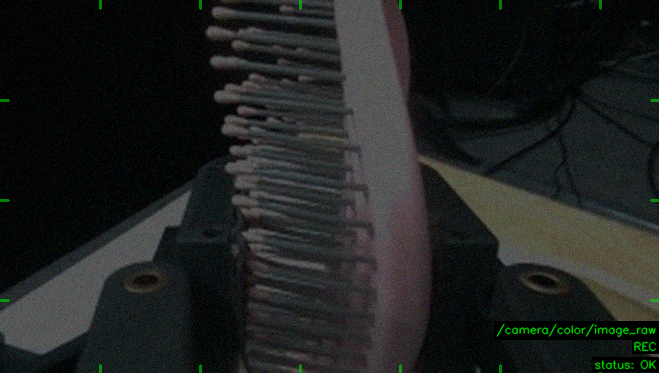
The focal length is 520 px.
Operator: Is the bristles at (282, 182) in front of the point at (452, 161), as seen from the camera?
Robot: Yes.
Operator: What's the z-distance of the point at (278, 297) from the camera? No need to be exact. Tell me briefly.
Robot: The depth of the point at (278, 297) is 3 inches.
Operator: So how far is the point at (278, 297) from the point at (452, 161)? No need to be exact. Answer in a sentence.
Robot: A straight line from the point at (278, 297) to the point at (452, 161) would be 61 inches long.
